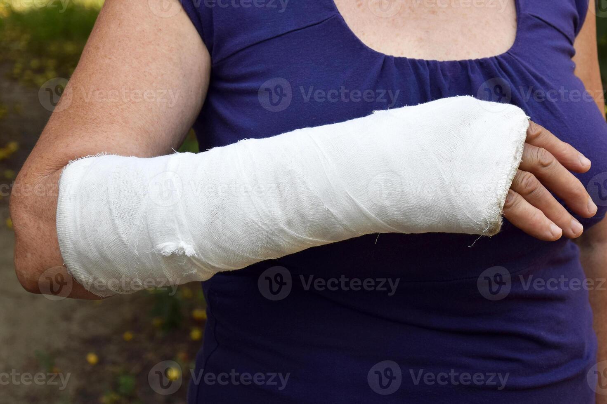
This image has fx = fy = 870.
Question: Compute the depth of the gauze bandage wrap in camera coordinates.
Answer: 54 centimetres

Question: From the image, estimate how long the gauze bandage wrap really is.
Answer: 29 centimetres

